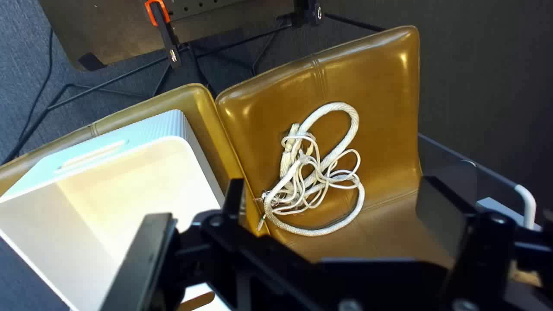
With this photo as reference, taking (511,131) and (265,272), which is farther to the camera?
(511,131)

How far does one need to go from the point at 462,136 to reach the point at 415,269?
6.920ft

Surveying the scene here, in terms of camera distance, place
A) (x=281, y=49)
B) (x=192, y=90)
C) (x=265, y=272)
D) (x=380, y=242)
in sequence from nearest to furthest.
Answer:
(x=265, y=272), (x=192, y=90), (x=380, y=242), (x=281, y=49)

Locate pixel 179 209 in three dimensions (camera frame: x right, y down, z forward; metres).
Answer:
(-0.202, 0.111, 0.662)

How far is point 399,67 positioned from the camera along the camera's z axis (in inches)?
26.86

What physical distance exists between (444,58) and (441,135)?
0.445 meters

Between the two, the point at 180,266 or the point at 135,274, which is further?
the point at 180,266

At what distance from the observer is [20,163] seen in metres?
0.559

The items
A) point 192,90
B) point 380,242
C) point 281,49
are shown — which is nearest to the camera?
point 192,90

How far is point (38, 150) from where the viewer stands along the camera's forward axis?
578mm

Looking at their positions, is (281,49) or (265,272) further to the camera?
(281,49)

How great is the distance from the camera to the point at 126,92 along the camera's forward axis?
4.036ft

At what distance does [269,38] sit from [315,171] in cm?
77.7

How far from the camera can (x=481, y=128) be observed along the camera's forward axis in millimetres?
1911

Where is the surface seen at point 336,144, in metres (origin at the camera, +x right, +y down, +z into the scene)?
(0.137, -0.028, 0.716)

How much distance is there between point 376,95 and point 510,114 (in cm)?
173.0

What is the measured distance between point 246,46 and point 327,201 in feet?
2.587

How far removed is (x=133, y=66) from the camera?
1207 millimetres

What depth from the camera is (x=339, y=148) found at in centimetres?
71.9

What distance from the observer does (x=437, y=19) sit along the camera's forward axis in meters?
1.551

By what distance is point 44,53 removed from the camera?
44.59 inches

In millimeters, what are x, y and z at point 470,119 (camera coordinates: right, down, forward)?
(1140, -216, 1864)

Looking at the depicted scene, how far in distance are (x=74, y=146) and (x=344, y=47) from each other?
0.552 meters
